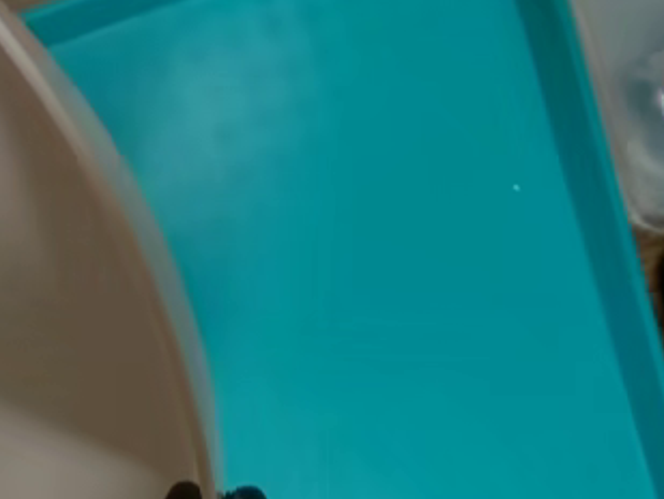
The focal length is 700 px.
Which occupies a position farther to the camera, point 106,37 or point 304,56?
point 304,56

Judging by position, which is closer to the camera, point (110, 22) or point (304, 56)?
point (110, 22)

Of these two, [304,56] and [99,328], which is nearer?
[99,328]

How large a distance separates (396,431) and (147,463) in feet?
0.830

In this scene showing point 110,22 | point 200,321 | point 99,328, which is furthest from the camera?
point 200,321

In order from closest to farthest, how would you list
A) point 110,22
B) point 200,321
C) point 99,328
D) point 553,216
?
point 99,328, point 110,22, point 200,321, point 553,216

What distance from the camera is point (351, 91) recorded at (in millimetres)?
317

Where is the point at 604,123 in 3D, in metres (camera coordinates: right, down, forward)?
(0.124, -0.058, 0.349)

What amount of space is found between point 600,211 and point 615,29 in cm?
8.3

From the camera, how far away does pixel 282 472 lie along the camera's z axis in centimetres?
32.5

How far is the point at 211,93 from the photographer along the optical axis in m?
0.298

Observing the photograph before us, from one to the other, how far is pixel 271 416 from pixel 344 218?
0.317 ft

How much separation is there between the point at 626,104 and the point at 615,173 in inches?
1.32

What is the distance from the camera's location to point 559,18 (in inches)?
12.94

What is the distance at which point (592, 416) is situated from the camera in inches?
14.63

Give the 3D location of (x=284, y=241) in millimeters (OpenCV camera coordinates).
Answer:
(-22, -3, 315)

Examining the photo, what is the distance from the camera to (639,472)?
1.257 ft

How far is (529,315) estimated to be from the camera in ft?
1.166

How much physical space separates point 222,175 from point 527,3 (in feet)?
0.520

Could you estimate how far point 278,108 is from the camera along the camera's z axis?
0.308 metres

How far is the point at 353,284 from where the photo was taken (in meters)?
0.326

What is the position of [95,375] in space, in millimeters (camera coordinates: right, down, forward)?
(-35, 18, 98)
